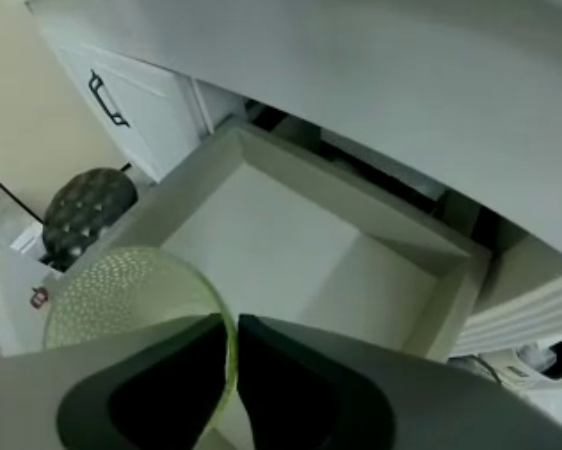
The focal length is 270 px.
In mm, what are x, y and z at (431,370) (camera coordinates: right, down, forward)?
(43, 42, 70)

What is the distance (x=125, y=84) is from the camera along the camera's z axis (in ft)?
0.98

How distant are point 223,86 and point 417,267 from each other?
0.714 ft

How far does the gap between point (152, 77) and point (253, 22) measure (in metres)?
0.18

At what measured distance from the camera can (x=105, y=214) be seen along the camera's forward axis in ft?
2.31

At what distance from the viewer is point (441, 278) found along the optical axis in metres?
0.22

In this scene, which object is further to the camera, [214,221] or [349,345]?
[214,221]

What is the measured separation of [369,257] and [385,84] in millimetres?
166

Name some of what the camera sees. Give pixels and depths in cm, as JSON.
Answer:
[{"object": "green bowl", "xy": [114, 294], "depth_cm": 12.0}, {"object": "drawer", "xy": [299, 241], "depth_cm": 25.2}]

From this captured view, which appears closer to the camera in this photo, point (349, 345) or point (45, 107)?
point (349, 345)

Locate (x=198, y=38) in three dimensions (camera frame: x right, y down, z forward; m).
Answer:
(-0.052, -0.122, 0.145)

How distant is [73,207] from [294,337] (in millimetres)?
904

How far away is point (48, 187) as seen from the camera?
86.6 cm

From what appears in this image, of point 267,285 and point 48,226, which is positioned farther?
point 48,226

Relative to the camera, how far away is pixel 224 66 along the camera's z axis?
0.15 m

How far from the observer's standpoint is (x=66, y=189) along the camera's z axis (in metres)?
0.74

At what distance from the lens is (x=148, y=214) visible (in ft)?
0.74

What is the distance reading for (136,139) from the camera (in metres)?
0.50
